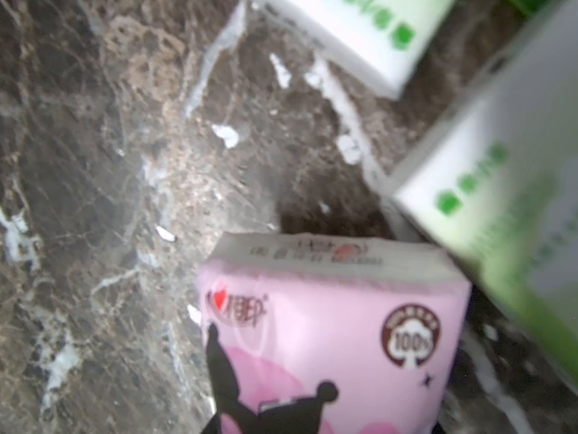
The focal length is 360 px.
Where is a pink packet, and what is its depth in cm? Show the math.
Location: (335, 318)
Edges: (210, 380), (446, 381)
Span in the image = √((446 − 210)² + (381 − 380)²) = 236 px
Actual span ≈ 4.5 cm
Depth = focal length × actual span ÷ span in the image = 360 × 4.5 ÷ 236 = 6.9 cm
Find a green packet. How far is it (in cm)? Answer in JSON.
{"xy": [571, 180], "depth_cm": 7.1}
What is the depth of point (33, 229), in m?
0.12
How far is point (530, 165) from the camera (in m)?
0.07
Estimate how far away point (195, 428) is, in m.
0.12
